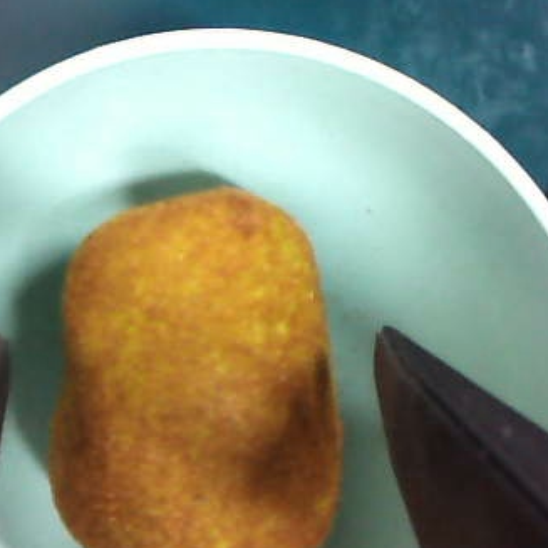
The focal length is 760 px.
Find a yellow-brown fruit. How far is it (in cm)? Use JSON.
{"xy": [200, 396], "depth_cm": 12.6}
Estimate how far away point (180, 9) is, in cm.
18.9
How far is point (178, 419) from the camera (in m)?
0.125
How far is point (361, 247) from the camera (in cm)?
16.1
